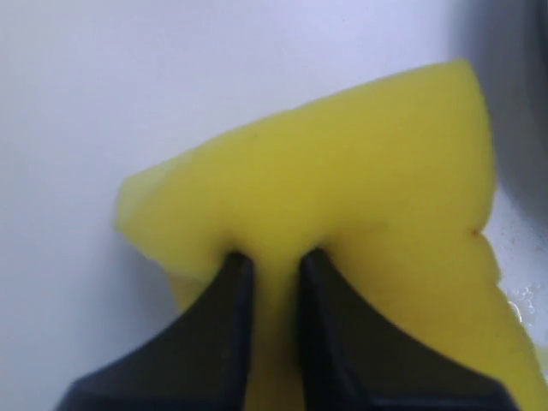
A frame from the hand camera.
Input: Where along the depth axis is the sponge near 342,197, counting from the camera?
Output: Looks like 0.132 m.
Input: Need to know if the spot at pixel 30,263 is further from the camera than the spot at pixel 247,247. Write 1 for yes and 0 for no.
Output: 1
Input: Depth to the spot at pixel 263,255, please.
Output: Depth: 0.122 m.
